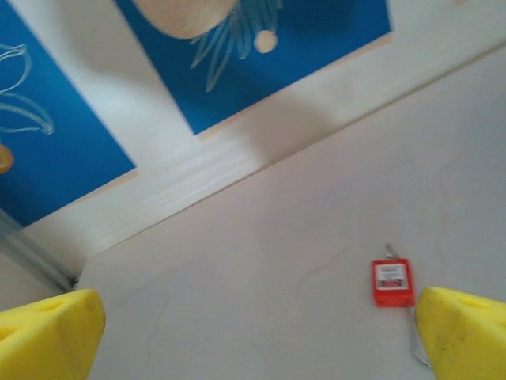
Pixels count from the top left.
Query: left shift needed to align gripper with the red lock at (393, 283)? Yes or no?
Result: no
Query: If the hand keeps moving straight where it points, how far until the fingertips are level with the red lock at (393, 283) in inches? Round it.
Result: 7 inches
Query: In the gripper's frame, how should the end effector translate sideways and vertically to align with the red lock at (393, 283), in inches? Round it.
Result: 5 inches to the right, then 6 inches down
